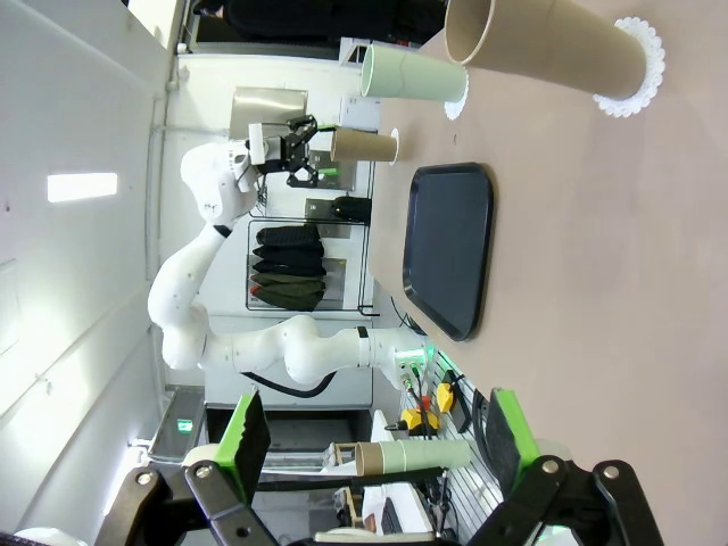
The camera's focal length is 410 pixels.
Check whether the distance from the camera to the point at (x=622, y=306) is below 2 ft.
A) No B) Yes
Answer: B
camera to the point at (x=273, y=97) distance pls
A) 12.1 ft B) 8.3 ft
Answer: A
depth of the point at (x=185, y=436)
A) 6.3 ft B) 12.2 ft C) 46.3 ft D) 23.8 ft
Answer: B
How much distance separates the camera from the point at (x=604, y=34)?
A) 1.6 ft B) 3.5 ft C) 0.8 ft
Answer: C
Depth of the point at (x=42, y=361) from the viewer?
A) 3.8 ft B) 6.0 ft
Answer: B
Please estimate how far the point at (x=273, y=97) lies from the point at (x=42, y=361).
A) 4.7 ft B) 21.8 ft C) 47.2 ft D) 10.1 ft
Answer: D
